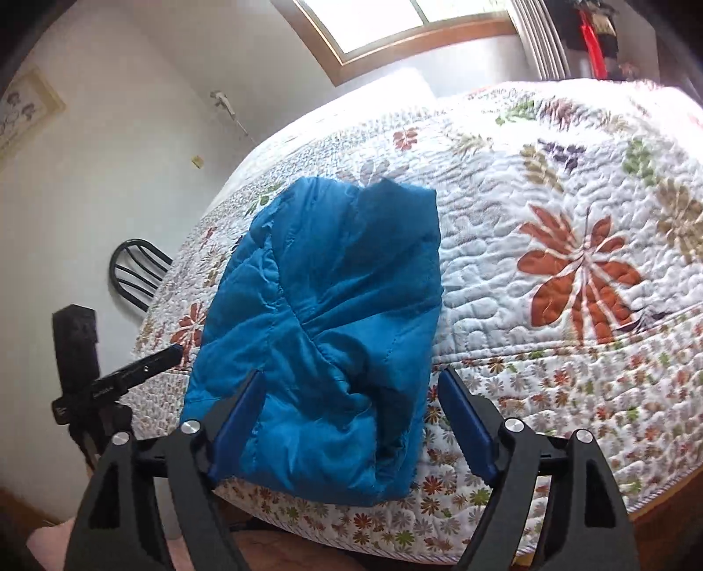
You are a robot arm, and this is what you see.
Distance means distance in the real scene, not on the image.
how far is it point (169, 386) to point (199, 250)
Answer:
43.7 cm
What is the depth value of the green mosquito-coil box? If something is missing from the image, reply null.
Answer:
null
I'd like the distance from the camera to the black chair. If something is missing from the image, reply null.
Answer:
109.3 cm
Point (380, 477) — depth?
Answer:
13.1 cm
